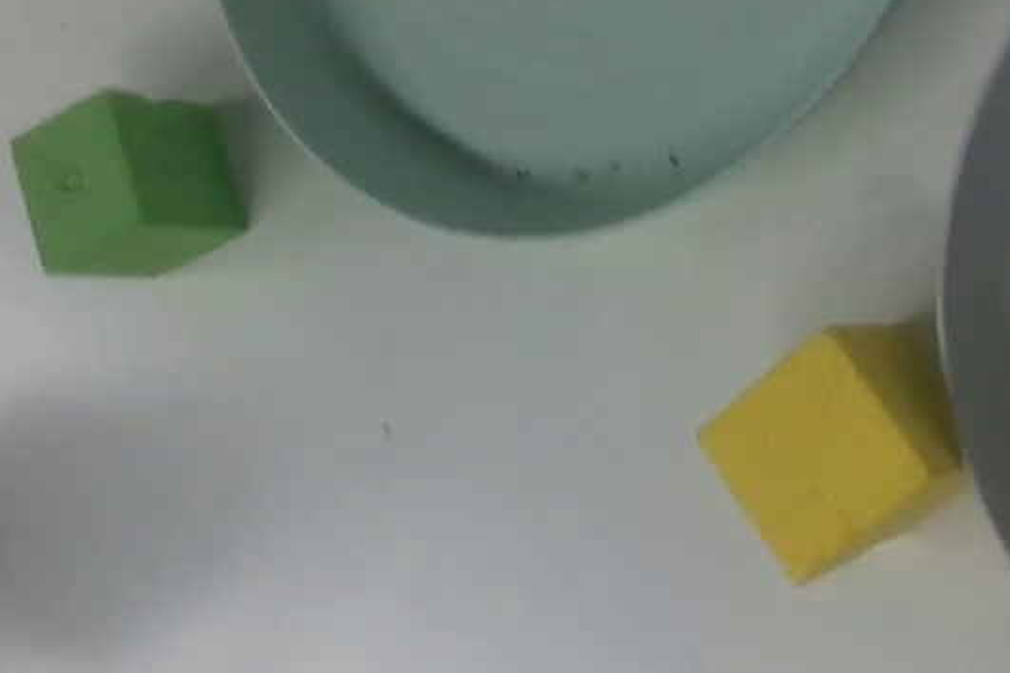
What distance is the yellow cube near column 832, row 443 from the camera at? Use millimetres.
About 310 mm.
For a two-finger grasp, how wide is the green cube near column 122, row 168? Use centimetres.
About 5 cm.
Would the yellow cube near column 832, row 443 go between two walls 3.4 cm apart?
No.
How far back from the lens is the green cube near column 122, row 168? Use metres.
About 0.39 m.
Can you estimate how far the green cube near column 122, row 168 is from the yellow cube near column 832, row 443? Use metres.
About 0.18 m.
